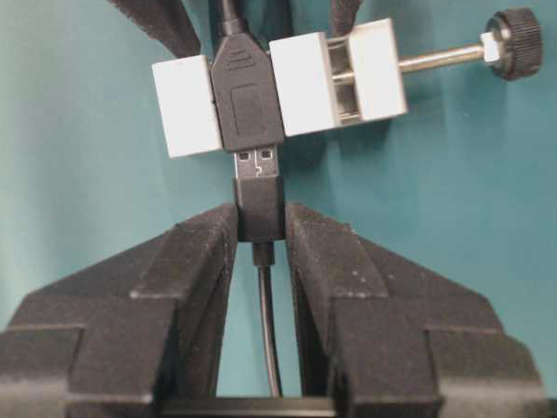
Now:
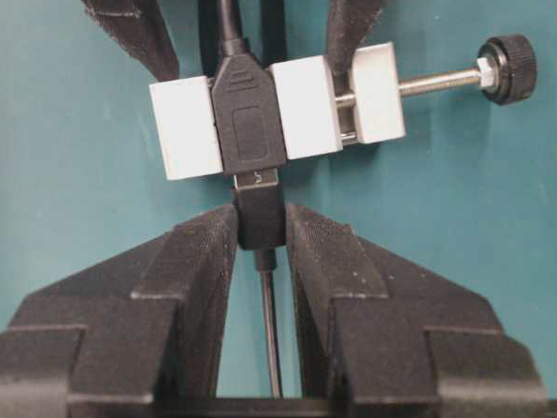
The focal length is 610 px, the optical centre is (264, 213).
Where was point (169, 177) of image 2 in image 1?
[170, 155]
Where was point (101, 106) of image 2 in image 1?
[118, 91]
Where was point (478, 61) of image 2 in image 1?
[483, 36]
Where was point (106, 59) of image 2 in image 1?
[121, 47]
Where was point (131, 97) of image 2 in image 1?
[145, 82]
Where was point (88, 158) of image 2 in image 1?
[107, 140]
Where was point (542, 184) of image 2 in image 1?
out of view
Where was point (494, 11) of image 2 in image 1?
out of view
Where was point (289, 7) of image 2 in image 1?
out of view
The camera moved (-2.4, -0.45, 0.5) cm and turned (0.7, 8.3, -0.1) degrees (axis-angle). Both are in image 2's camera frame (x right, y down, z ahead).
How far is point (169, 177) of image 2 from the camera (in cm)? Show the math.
In image 1: (170, 155)
Lens distortion: small
Corrected for the turn = (170, 155) rotated by (-0.7, -8.3, 0.1) degrees = (77, 160)
Shift in x = 77 - 169 = -92 px
Pixels from centre = 77 - 264 = -187 px
Depth = (focal length * move right - pixels from centre * move ahead) / shift = (610 * (-2.4) - (-187) * 0.5) / (-92) = (-1464 - (-93.5)) / (-92) = -1370.5 / (-92) = 14.9 cm
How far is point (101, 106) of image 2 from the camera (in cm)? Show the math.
In image 1: (118, 91)
Lens distortion: small
Corrected for the turn = (118, 91) rotated by (-0.7, -8.3, 0.1) degrees = (21, 93)
Shift in x = 21 - 101 = -80 px
Pixels from centre = 21 - 264 = -243 px
Depth = (focal length * move right - pixels from centre * move ahead) / shift = (610 * (-2.4) - (-243) * 0.5) / (-80) = (-1464 - (-121.5)) / (-80) = -1342.5 / (-80) = 16.8 cm
